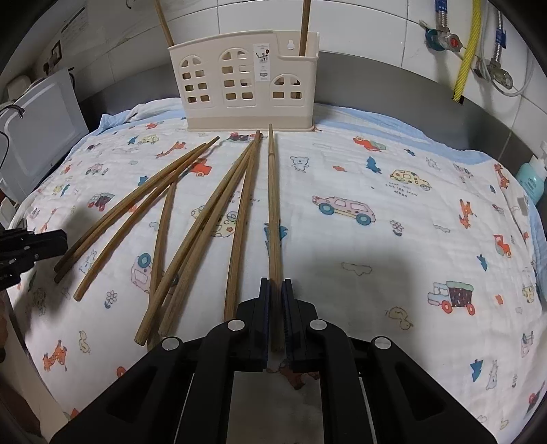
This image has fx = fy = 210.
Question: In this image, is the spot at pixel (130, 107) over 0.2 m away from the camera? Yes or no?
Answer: Yes.

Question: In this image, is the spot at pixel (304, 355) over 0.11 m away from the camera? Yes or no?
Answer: No.

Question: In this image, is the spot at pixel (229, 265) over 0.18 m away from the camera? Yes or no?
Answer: No.

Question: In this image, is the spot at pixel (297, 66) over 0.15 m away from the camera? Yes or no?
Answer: Yes.

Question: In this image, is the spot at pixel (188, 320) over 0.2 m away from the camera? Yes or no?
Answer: No.

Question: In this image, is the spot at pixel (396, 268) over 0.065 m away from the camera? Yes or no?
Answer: Yes.

